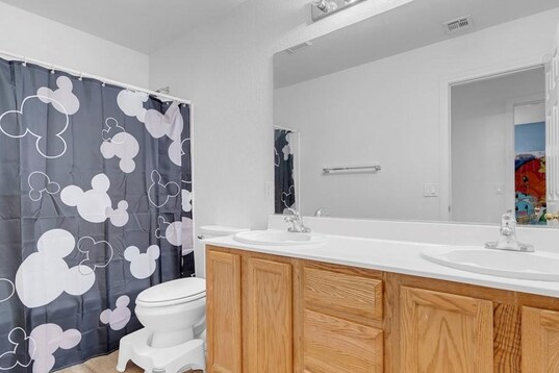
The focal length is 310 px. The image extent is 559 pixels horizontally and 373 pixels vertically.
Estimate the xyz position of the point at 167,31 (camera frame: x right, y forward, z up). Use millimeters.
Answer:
(-942, 2738, 1303)

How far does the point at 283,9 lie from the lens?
208cm

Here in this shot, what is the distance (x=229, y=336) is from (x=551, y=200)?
159cm

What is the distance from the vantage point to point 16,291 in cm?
185

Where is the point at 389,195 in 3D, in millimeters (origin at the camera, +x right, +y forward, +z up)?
(581, 1603, -48)

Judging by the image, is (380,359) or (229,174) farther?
(229,174)

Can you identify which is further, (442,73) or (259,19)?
(259,19)

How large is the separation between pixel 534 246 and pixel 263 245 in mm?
1146

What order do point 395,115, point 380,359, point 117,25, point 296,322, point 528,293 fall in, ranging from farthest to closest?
1. point 117,25
2. point 395,115
3. point 296,322
4. point 380,359
5. point 528,293

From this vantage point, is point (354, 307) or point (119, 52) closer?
point (354, 307)

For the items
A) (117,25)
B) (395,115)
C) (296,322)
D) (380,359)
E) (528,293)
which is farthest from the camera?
(117,25)

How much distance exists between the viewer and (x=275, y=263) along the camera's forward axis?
1.40 m

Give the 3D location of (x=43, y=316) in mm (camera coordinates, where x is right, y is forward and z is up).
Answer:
(-1406, 1932, -778)

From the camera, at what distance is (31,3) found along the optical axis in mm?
2364

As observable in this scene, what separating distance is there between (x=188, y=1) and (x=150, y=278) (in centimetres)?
205

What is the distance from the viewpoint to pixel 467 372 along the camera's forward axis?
0.88 meters

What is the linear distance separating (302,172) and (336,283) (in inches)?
36.4

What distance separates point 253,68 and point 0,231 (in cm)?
179

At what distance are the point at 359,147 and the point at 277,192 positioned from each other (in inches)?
25.4

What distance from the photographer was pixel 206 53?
2584 mm

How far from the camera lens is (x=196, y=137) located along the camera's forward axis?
268 centimetres

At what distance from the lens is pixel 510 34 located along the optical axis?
1.28 metres

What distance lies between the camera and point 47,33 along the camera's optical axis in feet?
8.42
